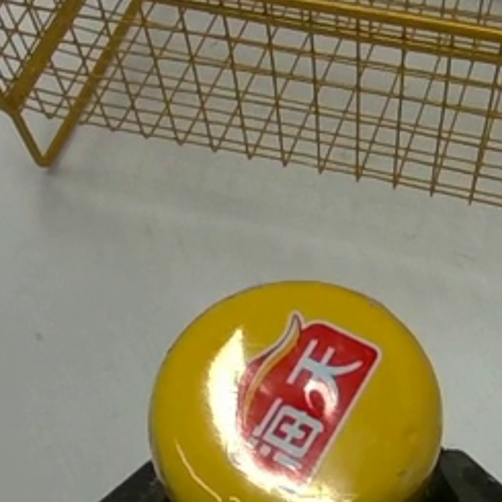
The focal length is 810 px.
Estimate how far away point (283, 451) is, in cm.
9.8
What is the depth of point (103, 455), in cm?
28.4
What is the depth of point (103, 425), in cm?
28.9
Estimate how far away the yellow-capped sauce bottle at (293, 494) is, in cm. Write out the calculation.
Real span ≈ 3.1 cm
Endpoints: (169, 494), (423, 494)
Span in pixels = 423 - 169 = 254 px
Depth = focal length × real span / span in pixels = 810 × 3.1 / 254 = 9.9 cm
